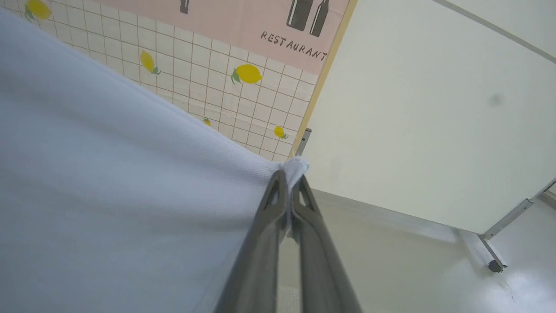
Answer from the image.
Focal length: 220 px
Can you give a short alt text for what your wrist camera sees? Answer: Gripper pinching pale fabric near a lemon-patterned panel
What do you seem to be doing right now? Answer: I seem to be holding up a pale cloth by its corner.
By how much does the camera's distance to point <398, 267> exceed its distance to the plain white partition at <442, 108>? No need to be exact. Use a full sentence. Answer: Taking the plain white partition at <442, 108> as the reference, point <398, 267> is farther away by 138 mm.
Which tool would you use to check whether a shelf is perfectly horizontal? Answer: A spirit level
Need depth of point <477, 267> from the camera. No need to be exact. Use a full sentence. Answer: Looking through the camera, point <477, 267> is about 1003 mm away.
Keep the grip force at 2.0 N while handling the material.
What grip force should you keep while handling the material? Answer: I should keep the grip force at 2.0 N.
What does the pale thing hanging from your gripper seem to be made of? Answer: Soft woven fabric
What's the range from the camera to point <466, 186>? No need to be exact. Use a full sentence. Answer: From the viewpoint of this photo, point <466, 186> is 951 mm away.
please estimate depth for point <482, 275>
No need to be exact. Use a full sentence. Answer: Seen from the camera, point <482, 275> lies at a depth of 971 mm.
